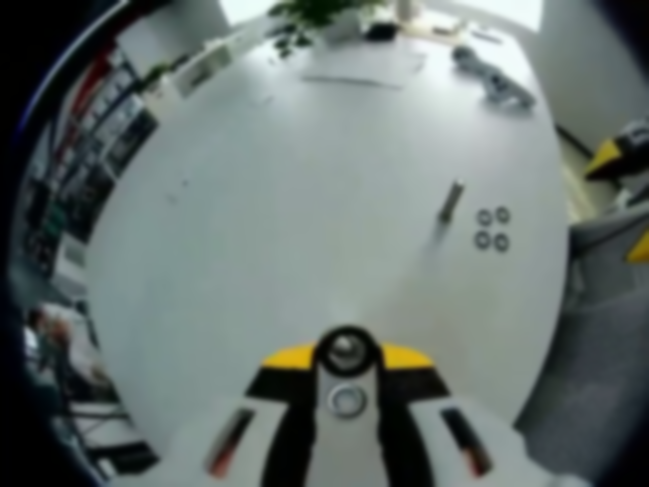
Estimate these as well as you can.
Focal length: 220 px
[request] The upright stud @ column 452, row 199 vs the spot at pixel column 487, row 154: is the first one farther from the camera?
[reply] No
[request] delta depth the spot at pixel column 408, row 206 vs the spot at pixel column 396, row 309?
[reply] 1.4 in more distance.
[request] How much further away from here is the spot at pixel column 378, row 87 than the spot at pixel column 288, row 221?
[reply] About 3.0 in further away.
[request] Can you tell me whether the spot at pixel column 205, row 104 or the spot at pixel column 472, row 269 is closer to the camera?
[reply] Pretty sure it's the spot at pixel column 472, row 269.
